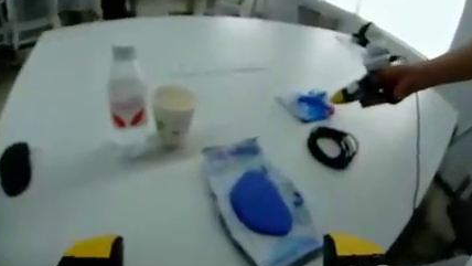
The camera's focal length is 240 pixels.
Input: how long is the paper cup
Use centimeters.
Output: 9.5 centimeters.
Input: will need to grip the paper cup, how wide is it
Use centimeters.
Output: 5.6 centimeters.
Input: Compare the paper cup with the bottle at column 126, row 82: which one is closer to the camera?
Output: The bottle.
